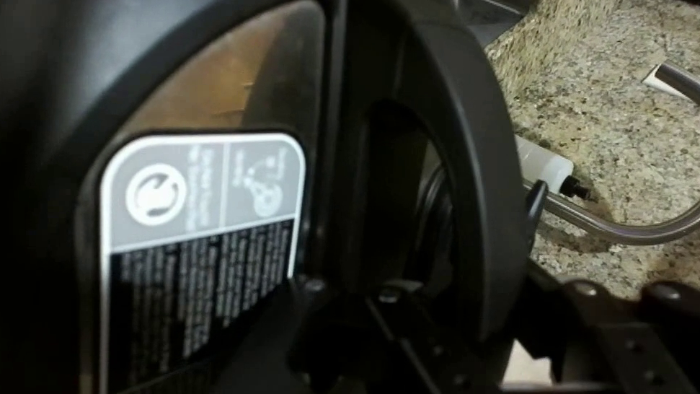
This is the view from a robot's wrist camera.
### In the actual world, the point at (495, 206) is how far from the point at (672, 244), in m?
0.641 meters

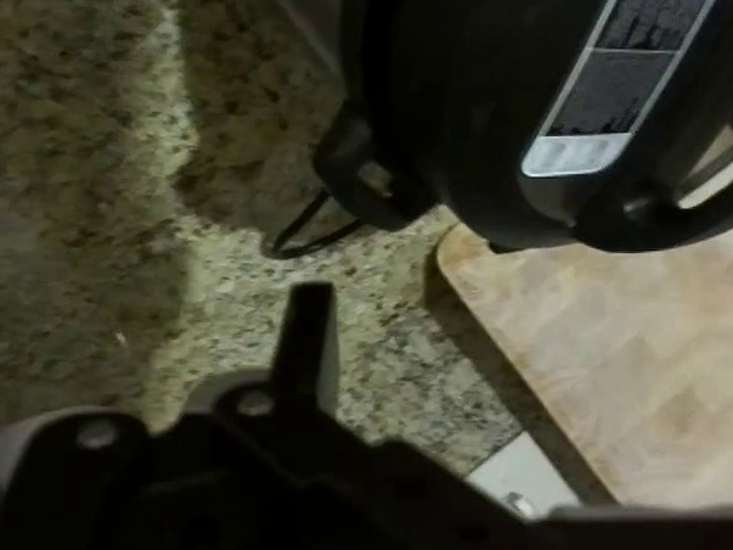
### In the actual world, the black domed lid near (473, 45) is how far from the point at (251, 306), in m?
0.432 meters

